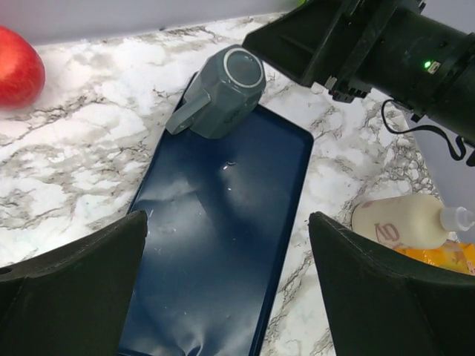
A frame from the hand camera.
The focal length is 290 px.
The remaining forward travel before the fingers are even with the mug @ (225, 90) is 190 mm.
